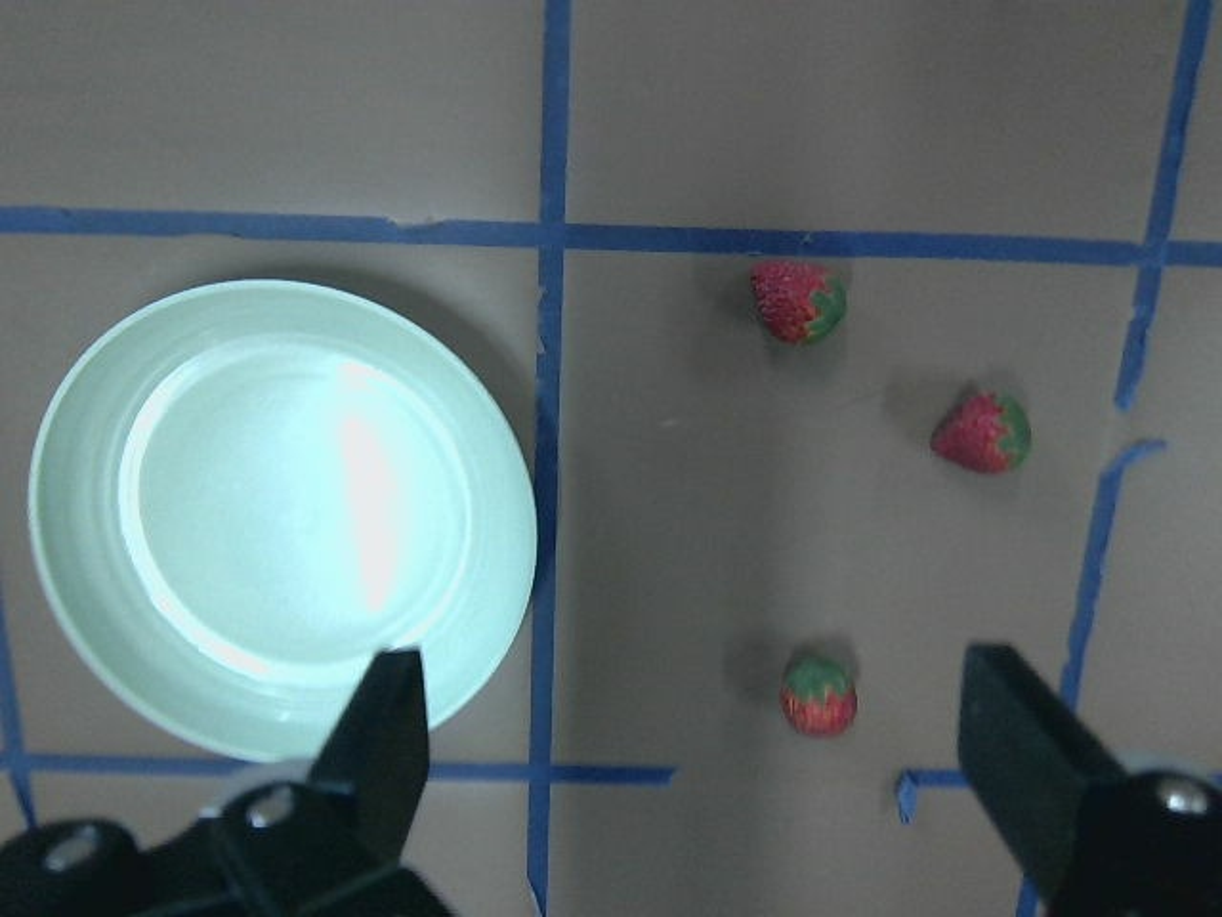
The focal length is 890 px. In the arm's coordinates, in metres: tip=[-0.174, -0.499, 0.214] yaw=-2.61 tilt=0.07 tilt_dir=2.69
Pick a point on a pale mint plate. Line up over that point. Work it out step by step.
Pale mint plate: at (281, 488)
Spot straight below the gripper: (647, 415)
Error right in the image ~ -0.151 m
Error up in the image ~ -0.025 m
Image right, in the arm's axes = (cos(yaw), sin(yaw)) = (cos(-2.61), sin(-2.61)) = (-0.862, -0.507)
Image up, in the arm's axes = (-sin(yaw), cos(yaw)) = (0.507, -0.862)
Move = error right * image right + error up * image up = -0.151 * (-0.862, -0.507) + (-0.025) * (0.507, -0.862) = (0.117, 0.098) m
New position = tip + move = (-0.174, -0.499) + (0.117, 0.098) = (-0.057, -0.401) m
Distance to move = sqrt(0.117**2 + 0.098**2) = 0.153 m
Already lined up (within 0.02 m)? 0.153 >= 0.02, so no
